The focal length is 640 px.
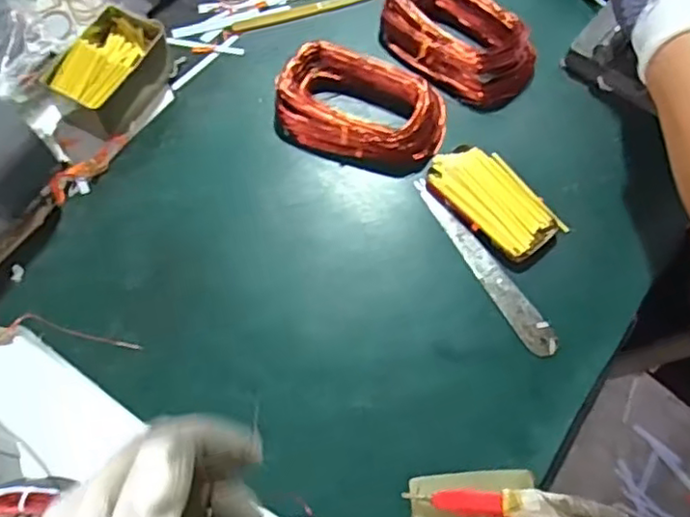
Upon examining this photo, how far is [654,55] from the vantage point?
2.052 feet

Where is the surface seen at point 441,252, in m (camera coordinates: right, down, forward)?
(0.101, -0.007, 0.673)

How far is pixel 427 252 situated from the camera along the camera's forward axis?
2.195 ft

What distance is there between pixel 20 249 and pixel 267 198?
0.26 metres

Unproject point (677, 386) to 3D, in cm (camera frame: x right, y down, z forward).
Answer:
(50.2, 19.3, 96.7)

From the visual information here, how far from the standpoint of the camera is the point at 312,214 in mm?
684

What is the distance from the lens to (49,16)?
2.625 ft

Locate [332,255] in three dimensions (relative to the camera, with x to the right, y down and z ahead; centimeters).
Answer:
(-1.3, -0.3, 65.9)

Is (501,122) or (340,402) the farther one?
(501,122)

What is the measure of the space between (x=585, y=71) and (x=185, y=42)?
1.632 ft

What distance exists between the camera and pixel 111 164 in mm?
714

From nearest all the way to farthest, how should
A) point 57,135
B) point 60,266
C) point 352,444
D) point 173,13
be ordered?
point 352,444 → point 60,266 → point 57,135 → point 173,13

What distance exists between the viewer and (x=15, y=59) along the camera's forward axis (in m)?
0.75

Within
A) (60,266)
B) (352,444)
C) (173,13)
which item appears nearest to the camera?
(352,444)

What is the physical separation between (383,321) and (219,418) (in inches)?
7.09

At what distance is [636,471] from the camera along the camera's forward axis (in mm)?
1357

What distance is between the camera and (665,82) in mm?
611

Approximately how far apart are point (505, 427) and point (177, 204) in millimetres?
402

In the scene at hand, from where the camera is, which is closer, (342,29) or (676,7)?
(676,7)

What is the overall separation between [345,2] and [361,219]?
33.5 cm

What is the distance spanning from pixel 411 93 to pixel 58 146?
1.332ft

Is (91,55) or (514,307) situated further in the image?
(91,55)

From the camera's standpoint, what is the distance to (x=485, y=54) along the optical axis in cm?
78.6
